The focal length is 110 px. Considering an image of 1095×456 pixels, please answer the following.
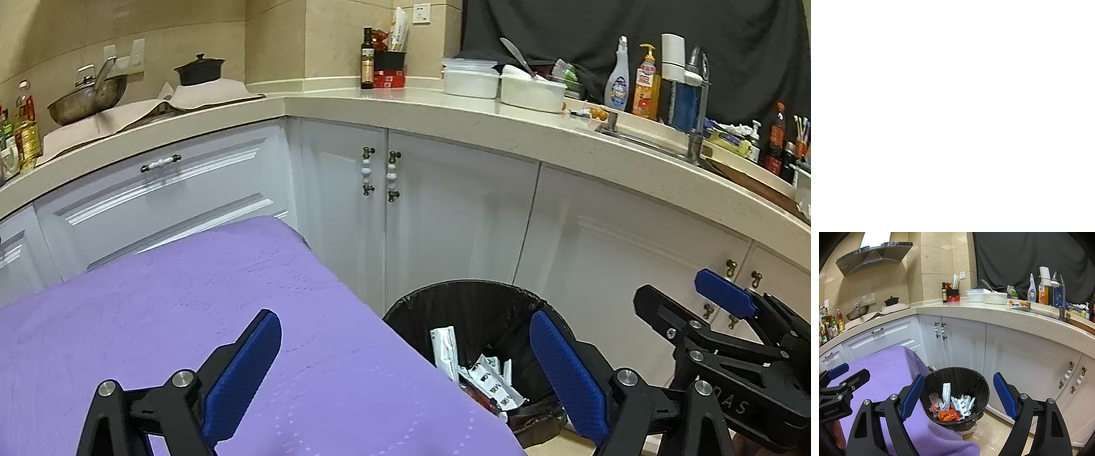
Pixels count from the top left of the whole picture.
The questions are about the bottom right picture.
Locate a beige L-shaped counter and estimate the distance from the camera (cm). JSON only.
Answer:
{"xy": [974, 309], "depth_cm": 43.8}

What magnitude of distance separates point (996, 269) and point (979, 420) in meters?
1.38

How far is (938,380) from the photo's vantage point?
461 mm

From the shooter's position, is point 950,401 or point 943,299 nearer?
point 950,401

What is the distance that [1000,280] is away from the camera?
2.686 ft

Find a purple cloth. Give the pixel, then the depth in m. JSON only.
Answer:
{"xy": [888, 369], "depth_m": 0.353}

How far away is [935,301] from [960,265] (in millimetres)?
563

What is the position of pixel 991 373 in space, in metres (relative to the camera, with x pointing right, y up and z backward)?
(0.177, -0.137, -0.543)

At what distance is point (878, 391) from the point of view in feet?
0.82

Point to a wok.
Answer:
(857, 313)

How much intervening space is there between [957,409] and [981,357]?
299 mm

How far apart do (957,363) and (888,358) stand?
18.37 inches

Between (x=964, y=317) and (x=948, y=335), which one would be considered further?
(x=948, y=335)

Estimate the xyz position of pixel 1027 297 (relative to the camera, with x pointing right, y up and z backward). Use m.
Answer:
(0.597, 0.442, -0.701)

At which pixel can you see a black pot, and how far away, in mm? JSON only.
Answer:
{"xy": [891, 300], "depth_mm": 914}

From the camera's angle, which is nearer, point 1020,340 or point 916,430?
point 916,430

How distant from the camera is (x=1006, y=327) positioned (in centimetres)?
38.5

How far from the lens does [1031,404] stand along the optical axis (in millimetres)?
61

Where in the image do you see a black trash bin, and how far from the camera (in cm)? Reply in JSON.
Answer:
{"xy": [979, 384], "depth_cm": 41.4}

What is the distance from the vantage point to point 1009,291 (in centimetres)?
74.9

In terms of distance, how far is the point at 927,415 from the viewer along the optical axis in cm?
21.3

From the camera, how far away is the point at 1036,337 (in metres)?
0.30

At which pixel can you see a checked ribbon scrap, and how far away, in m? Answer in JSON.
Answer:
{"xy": [934, 409], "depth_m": 0.383}
